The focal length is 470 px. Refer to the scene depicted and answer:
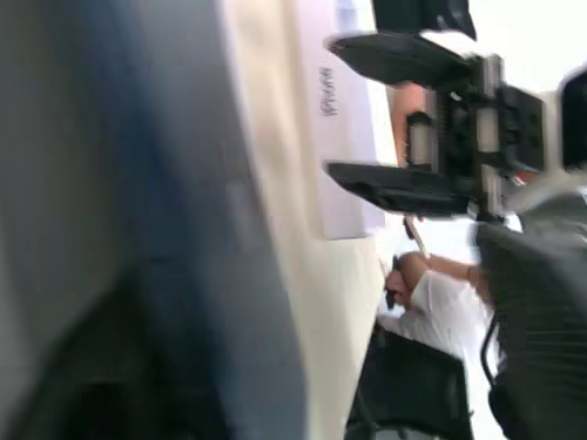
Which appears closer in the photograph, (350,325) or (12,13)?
(12,13)

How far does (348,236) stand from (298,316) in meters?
0.075

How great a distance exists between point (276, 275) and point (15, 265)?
13.0 cm

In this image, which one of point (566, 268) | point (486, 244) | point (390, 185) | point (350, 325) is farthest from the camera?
point (350, 325)

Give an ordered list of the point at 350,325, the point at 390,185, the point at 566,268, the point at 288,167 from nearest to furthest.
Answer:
the point at 566,268 → the point at 390,185 → the point at 288,167 → the point at 350,325

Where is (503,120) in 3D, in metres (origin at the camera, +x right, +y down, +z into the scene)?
(0.088, -0.042, 0.192)

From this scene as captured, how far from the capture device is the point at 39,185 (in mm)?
90

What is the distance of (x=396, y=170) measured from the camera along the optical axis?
182 mm

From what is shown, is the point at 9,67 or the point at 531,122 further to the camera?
the point at 531,122

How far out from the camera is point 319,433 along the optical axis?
23.7cm

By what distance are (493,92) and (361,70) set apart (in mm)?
57

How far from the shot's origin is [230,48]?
7.11 inches

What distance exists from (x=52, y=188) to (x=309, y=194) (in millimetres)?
182

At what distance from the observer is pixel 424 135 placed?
213 mm

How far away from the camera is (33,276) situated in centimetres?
8.6

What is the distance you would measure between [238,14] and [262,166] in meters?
0.065

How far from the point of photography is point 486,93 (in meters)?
0.192

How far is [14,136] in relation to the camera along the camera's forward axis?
0.085m

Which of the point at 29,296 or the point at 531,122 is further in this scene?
the point at 531,122

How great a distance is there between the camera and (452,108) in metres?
0.205

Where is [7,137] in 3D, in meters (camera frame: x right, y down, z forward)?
(-0.052, -0.015, 0.084)

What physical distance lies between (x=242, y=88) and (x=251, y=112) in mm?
12

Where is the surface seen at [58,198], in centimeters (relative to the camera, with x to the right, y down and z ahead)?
(-4.7, -0.4, 9.3)
